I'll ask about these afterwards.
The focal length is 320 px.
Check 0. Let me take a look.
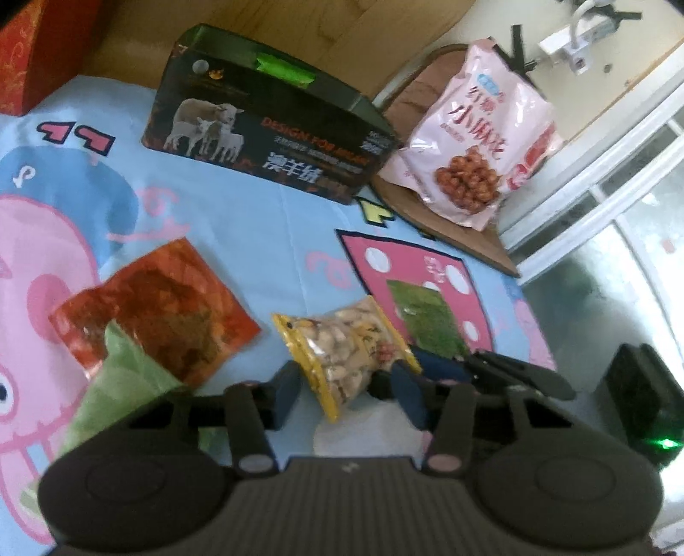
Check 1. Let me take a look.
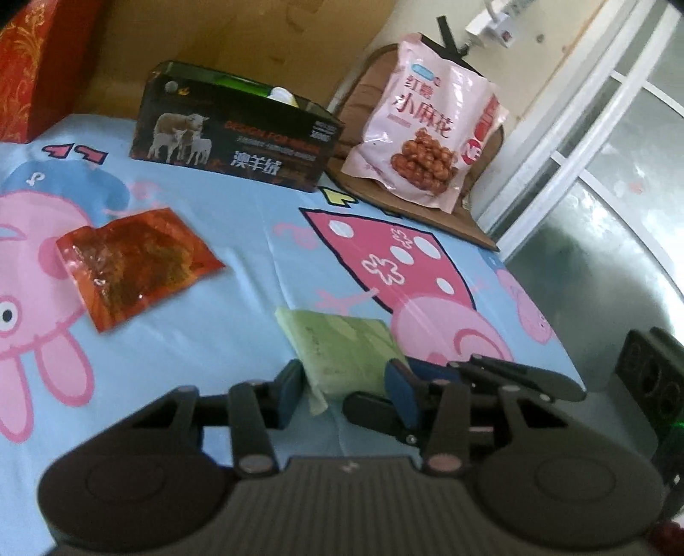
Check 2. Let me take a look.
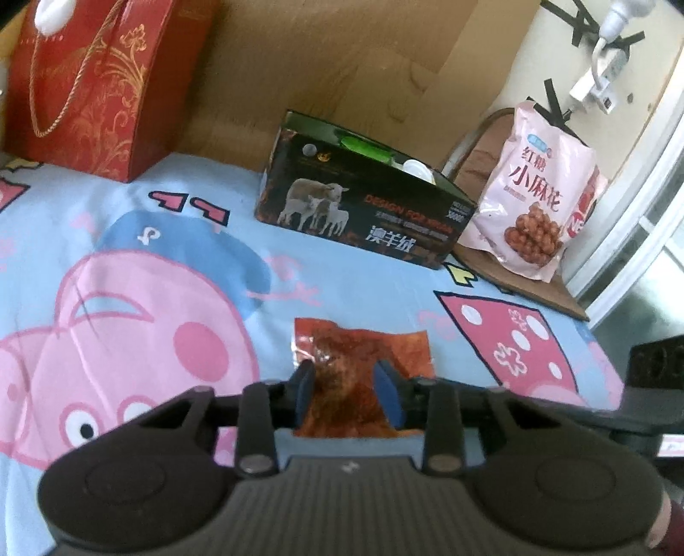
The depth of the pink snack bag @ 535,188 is thirty-seven centimetres.
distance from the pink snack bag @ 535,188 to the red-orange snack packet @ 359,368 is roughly thirty-seven centimetres
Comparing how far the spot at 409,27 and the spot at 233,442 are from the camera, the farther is the spot at 409,27.
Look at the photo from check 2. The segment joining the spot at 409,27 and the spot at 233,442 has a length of forty-one centimetres.
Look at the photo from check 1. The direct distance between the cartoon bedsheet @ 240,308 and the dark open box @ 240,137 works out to seventeen centimetres.
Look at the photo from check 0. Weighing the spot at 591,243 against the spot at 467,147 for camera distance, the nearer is the spot at 467,147.
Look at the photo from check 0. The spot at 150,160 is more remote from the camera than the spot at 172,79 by three centimetres.
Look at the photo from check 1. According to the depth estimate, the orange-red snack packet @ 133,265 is fourteen centimetres from the camera.
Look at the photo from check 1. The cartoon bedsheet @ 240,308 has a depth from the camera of eighteen centimetres.
